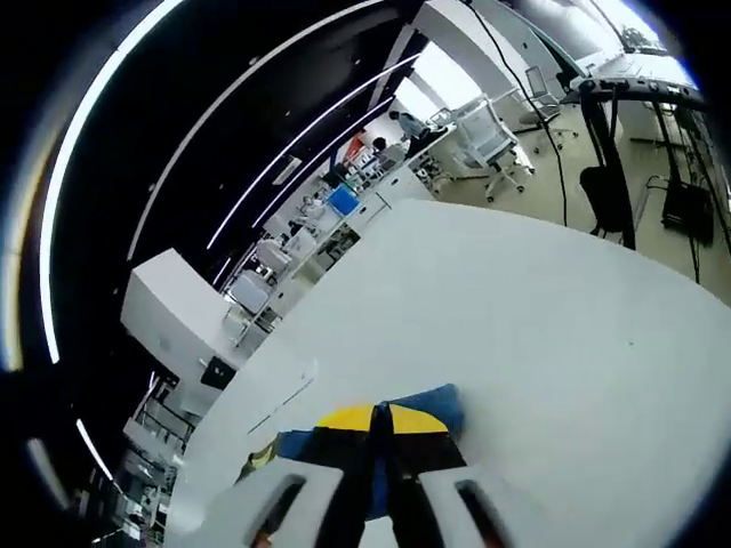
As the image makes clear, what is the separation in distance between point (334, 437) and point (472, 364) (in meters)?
0.19

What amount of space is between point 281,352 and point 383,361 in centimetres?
54.6

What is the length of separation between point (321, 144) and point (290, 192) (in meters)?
1.47

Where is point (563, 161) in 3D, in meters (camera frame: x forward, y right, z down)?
(1.463, 1.677, -1.190)

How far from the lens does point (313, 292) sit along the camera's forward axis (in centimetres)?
98.8

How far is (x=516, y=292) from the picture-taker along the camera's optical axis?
239 millimetres

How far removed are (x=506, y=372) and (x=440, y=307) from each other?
0.498ft

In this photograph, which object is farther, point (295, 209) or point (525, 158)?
point (295, 209)

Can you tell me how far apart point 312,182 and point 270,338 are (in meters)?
5.53

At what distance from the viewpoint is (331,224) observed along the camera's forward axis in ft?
7.49

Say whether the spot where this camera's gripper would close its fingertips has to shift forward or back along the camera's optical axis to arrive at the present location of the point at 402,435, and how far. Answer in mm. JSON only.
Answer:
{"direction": "back", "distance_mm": 50}

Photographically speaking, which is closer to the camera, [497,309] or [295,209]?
[497,309]

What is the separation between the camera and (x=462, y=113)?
1646 millimetres

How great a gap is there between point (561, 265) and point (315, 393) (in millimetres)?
434

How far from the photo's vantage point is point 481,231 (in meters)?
0.38

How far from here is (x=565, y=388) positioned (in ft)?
0.44

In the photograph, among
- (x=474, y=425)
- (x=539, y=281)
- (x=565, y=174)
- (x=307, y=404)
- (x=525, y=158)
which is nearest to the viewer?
(x=474, y=425)

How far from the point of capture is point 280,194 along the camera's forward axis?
17.737 ft

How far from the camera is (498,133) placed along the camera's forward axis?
1596 millimetres

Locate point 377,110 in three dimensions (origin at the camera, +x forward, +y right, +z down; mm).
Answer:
(4849, -24, -4630)

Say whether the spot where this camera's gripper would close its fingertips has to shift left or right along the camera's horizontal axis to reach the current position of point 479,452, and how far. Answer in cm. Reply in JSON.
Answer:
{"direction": "right", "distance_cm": 7.1}

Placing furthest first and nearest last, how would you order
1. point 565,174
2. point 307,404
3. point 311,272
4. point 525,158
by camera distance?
point 311,272 → point 525,158 → point 565,174 → point 307,404

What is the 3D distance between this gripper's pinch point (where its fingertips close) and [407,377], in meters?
0.16

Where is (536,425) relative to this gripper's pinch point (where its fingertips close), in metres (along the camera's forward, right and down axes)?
(0.007, 0.109, 0.046)

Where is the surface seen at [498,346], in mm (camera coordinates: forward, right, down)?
(214, 119, 53)

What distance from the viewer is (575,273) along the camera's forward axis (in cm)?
18.8

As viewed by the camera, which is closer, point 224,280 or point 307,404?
point 307,404
